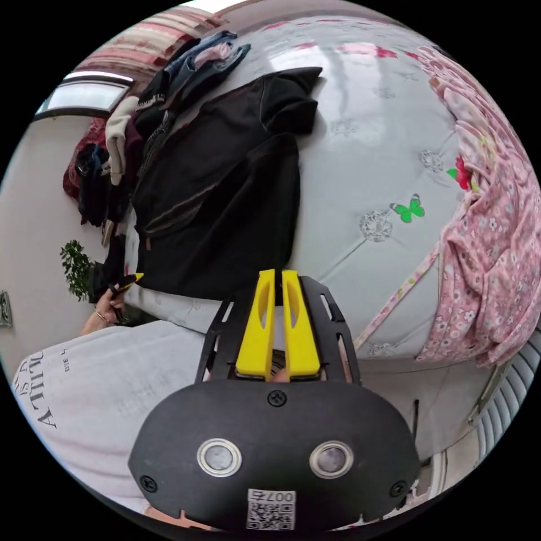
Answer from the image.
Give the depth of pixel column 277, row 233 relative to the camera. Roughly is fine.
Somewhere near 0.19 m.
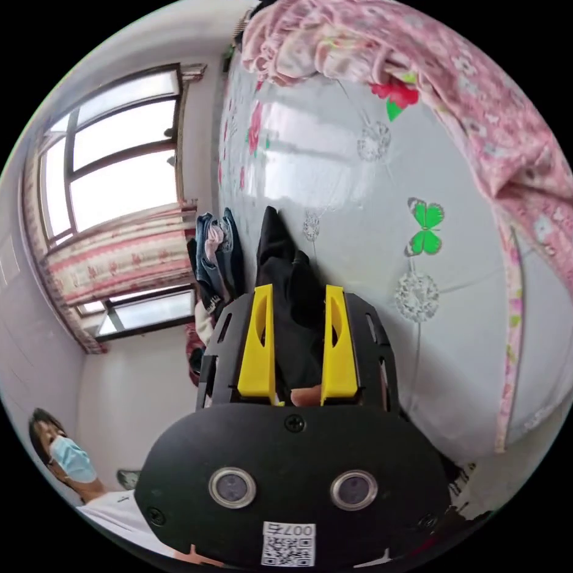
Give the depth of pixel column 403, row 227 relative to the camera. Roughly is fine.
Somewhere near 0.10 m.
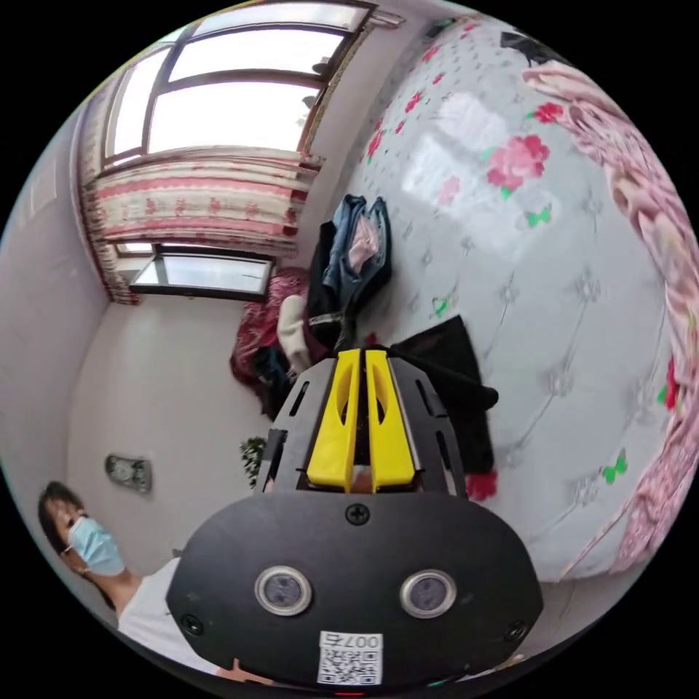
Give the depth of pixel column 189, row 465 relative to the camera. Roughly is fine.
Somewhere near 1.31 m.
